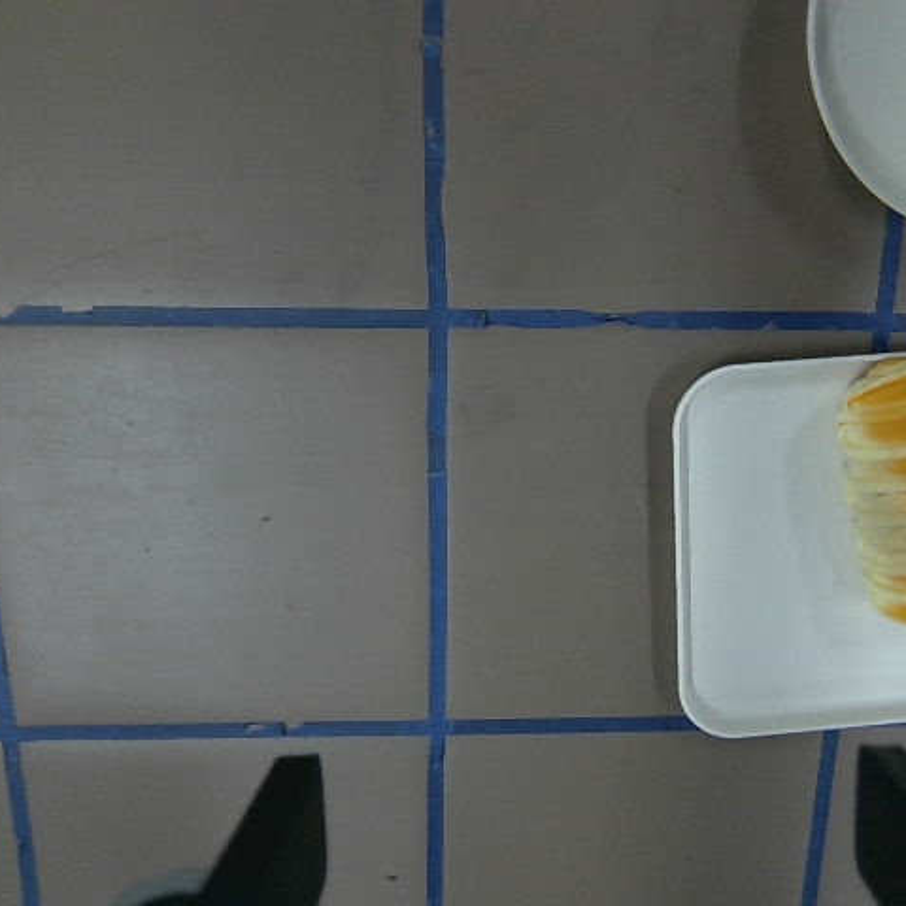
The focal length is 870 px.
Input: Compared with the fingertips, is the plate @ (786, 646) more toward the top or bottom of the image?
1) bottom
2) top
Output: 2)
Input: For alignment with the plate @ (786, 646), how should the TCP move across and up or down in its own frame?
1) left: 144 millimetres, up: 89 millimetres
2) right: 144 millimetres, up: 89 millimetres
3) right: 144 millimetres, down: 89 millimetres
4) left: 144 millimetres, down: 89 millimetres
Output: 3)
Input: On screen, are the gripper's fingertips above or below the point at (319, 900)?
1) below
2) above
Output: 2)
